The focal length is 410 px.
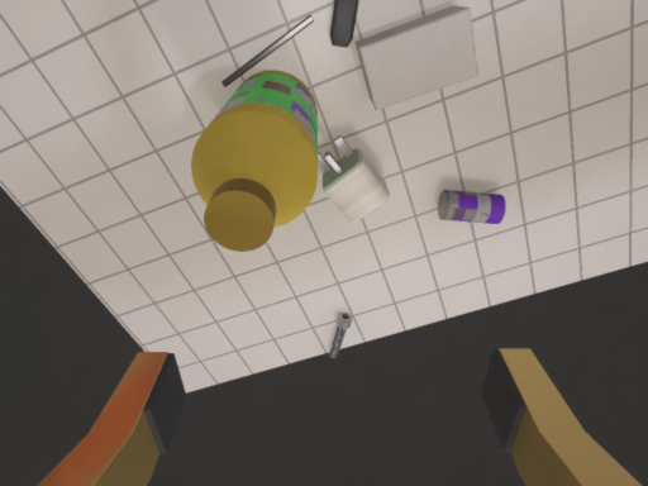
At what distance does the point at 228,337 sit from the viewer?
1.483 feet

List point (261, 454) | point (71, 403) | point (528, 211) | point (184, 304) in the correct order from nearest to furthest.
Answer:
1. point (528, 211)
2. point (184, 304)
3. point (71, 403)
4. point (261, 454)

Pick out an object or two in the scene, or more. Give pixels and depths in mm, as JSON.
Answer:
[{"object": "block", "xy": [418, 56], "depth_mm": 270}, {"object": "plug", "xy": [352, 182], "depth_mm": 316}, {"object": "bottle", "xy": [257, 160], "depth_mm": 193}, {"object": "bolt", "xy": [339, 333], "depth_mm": 435}, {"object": "USB stick", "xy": [343, 22], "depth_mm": 284}, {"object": "battery", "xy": [471, 206], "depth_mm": 344}]

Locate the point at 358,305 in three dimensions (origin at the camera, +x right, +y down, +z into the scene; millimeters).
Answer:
(36, 65, 431)

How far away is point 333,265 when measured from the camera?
15.88 inches

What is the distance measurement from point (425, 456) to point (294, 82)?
1921 millimetres

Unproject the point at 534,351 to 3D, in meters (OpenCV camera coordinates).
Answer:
(0.760, 0.390, 1.488)

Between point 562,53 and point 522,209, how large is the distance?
129 mm

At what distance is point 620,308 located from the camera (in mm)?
1386

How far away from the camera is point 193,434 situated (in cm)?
172.0

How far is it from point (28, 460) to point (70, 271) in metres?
1.125

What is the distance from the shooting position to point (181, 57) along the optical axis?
0.304 m

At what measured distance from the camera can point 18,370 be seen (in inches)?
59.21

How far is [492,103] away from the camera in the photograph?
1.063ft

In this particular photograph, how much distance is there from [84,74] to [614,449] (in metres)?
2.343

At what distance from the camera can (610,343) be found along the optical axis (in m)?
1.473

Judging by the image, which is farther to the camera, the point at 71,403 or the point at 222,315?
the point at 71,403

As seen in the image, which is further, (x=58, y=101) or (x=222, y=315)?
(x=222, y=315)
